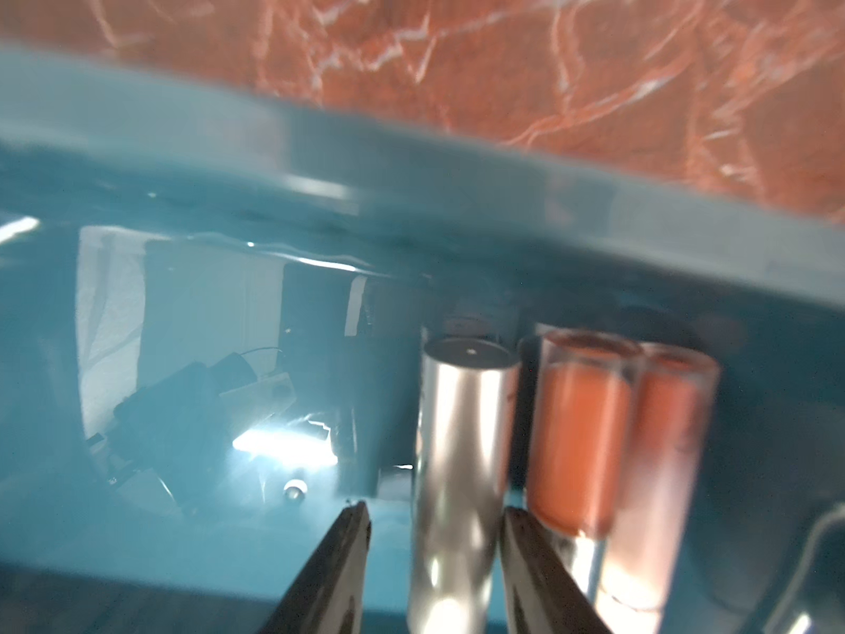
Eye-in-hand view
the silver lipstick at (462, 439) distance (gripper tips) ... 3.2 cm.
